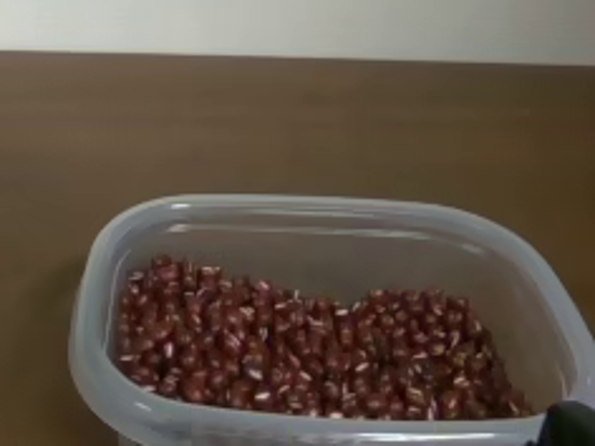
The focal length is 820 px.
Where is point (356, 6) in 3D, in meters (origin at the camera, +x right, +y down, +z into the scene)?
(0.042, -0.160, 0.610)

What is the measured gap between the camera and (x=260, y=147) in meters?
0.509

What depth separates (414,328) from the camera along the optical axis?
314 mm

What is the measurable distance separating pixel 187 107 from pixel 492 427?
1.163ft

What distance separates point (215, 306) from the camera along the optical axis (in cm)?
30.3

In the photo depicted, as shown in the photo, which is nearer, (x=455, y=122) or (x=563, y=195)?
(x=563, y=195)

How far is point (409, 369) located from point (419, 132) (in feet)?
0.902

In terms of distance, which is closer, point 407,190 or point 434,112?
point 407,190

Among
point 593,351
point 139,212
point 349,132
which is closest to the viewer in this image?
point 593,351

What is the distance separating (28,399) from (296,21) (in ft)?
1.245

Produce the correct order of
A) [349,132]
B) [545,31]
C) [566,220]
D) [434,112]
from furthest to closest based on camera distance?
[545,31] > [434,112] > [349,132] > [566,220]

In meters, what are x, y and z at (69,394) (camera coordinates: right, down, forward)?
(-0.092, 0.069, 0.328)

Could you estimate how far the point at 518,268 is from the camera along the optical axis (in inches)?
12.13

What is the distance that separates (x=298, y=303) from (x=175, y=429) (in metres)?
0.095

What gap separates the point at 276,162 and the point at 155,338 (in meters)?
0.232

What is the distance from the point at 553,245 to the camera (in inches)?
17.84

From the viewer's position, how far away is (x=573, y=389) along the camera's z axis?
263mm

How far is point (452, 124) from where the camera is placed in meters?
0.559

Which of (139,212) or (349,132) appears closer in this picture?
(139,212)

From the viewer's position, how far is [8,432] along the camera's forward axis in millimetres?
307

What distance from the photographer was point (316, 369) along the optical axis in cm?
28.6

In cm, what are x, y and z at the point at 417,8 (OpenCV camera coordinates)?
(8.6, -15.9, 61.7)

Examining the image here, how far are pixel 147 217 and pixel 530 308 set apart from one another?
137 mm
